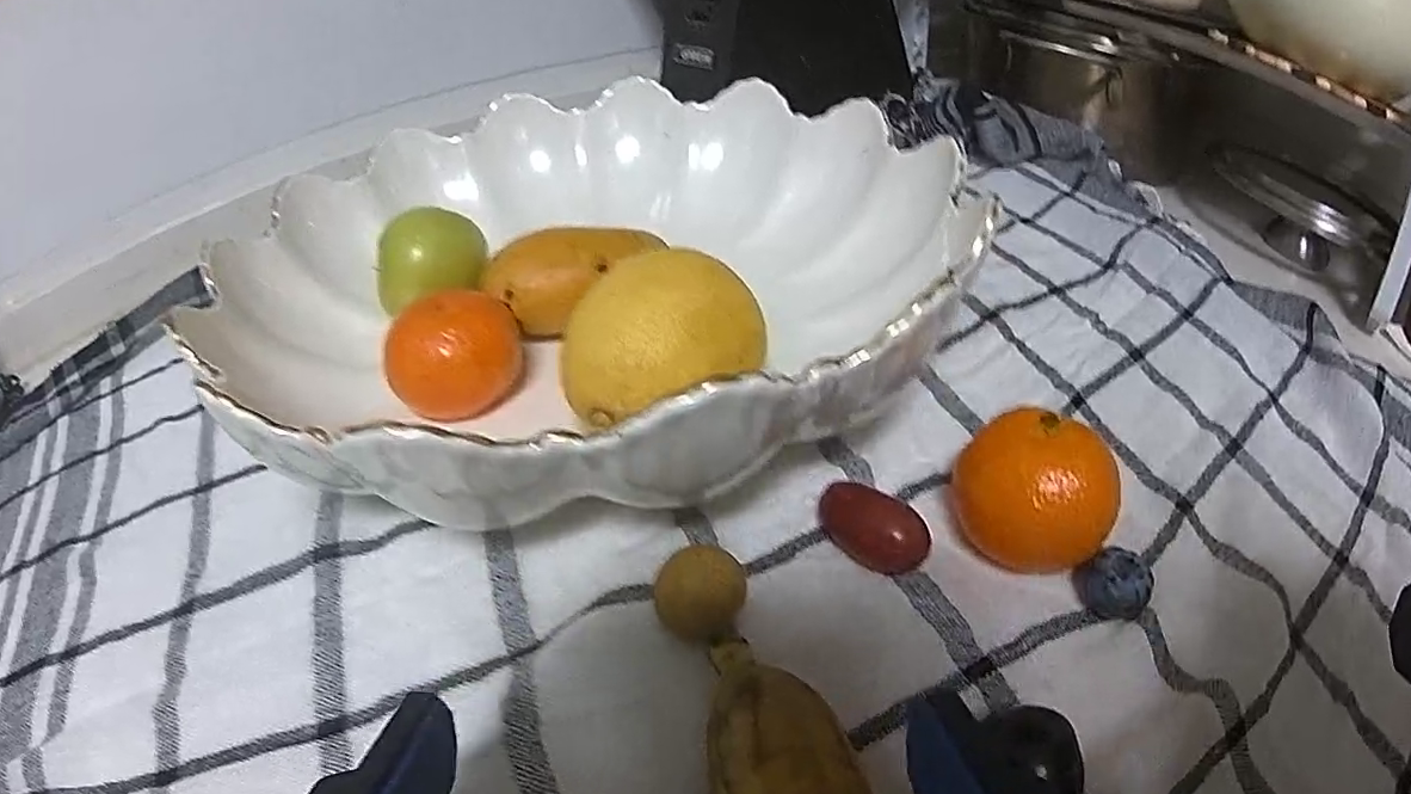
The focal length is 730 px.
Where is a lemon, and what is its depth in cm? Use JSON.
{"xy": [672, 320], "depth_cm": 18.6}
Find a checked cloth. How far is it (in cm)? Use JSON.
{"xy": [128, 638], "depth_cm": 18.6}
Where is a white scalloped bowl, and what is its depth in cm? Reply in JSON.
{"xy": [857, 239], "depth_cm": 27.7}
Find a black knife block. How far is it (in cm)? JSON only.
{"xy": [798, 13], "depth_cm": 36.0}
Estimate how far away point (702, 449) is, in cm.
15.2
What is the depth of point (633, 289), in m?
0.19
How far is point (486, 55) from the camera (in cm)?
40.8
